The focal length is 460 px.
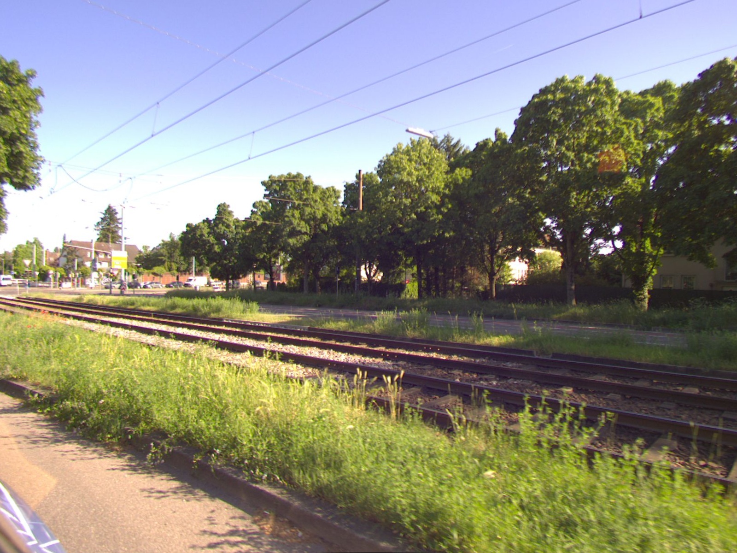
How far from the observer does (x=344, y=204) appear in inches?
2043

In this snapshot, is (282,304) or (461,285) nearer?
(282,304)

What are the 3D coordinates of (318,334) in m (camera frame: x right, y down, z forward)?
(-1.64, 1.82, 15.01)

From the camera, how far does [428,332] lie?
12.6 meters

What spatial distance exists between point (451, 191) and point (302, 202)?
2155 centimetres

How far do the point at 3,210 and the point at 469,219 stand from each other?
27.0 m

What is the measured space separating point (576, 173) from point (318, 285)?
3932cm

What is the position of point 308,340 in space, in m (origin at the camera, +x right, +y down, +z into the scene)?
(-1.76, 1.85, 13.65)

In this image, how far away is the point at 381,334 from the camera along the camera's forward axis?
13354 mm

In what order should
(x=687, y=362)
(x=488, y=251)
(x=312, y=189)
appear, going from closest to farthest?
1. (x=687, y=362)
2. (x=488, y=251)
3. (x=312, y=189)

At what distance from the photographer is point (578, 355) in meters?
9.37

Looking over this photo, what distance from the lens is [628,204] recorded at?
22.7m

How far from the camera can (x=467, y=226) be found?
1353 inches

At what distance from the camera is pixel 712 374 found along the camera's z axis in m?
7.66

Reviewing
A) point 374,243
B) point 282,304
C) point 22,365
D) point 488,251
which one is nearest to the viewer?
point 22,365

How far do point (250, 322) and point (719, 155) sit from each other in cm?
2014

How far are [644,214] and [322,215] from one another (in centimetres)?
2604

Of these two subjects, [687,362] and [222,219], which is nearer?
[687,362]

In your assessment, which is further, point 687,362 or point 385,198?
point 385,198

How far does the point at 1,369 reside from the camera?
23.2ft

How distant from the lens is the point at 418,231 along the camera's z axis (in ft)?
102

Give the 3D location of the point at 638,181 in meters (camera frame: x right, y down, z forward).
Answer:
(14.34, -4.91, 24.16)

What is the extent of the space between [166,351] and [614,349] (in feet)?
31.9
